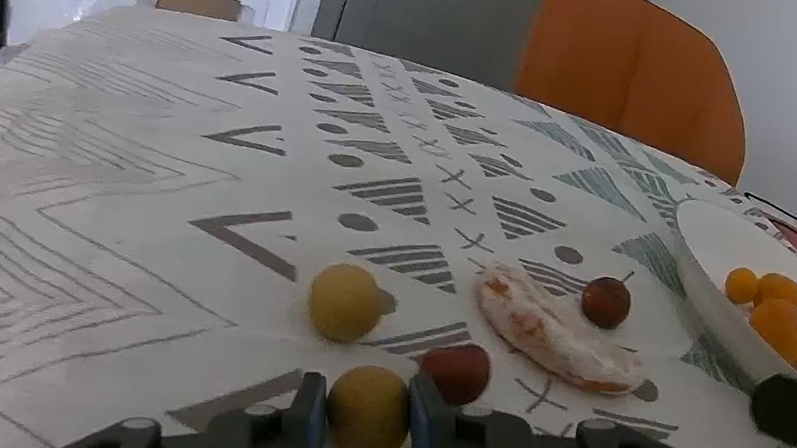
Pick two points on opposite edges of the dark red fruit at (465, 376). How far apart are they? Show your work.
Physical size ≈ 2.2 cm
Endpoints: (440, 347), (481, 394)
Apparent size = √((481 - 440)² + (394 - 347)²) = 62 px
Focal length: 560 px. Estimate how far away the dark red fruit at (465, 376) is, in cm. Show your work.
Distance = focal length × physical size / apparent size = 560 × 2.2 / 62 = 19.9 cm
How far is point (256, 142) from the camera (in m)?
0.287
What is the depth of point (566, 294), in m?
0.273
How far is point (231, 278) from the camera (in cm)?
20.4
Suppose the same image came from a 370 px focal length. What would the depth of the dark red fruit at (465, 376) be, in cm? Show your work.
Distance = focal length × physical size / apparent size = 370 × 2.2 / 62 = 13.1 cm
